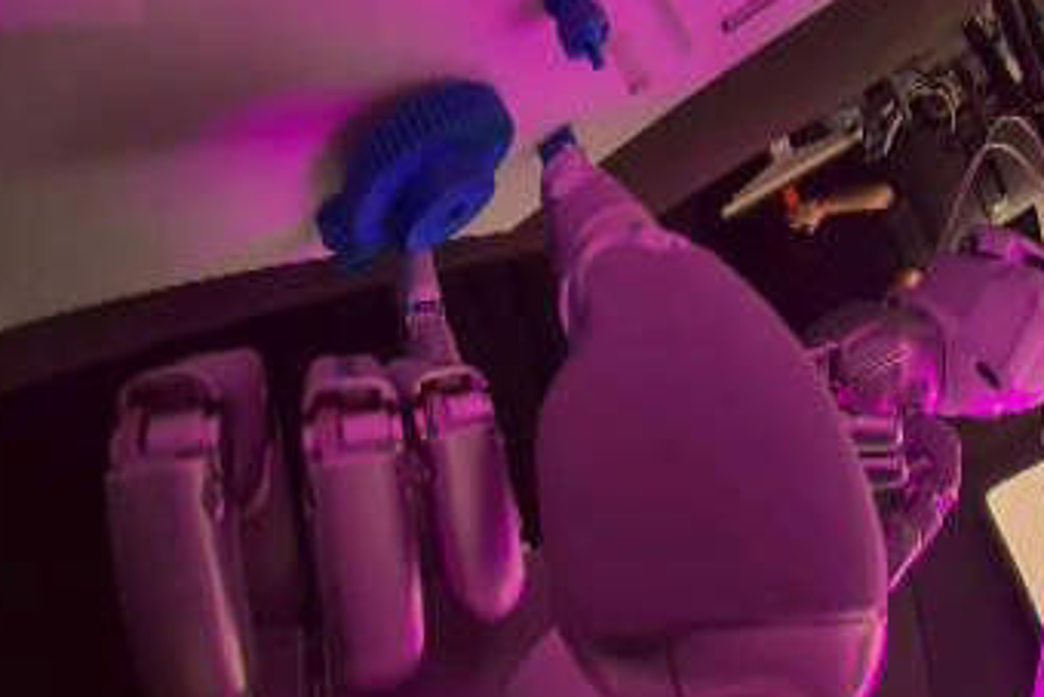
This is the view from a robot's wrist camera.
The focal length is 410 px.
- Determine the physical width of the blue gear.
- 4.1 centimetres
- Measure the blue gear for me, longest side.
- 7.4 centimetres
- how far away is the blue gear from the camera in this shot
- 12.1 centimetres
